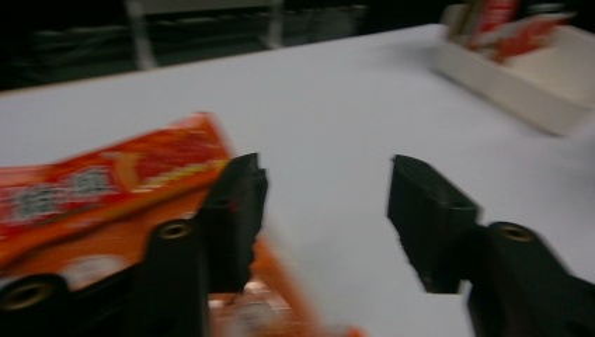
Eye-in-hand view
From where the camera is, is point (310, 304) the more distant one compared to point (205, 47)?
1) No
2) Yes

1

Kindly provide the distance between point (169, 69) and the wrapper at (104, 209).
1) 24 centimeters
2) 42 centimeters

1

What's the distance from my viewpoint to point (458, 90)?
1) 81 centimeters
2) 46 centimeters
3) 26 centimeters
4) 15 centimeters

2

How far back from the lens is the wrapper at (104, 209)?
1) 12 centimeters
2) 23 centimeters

2

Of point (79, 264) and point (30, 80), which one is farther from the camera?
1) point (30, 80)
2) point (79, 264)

1

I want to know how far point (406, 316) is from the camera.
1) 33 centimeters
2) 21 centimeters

2

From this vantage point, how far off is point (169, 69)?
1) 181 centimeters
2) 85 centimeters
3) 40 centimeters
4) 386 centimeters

3

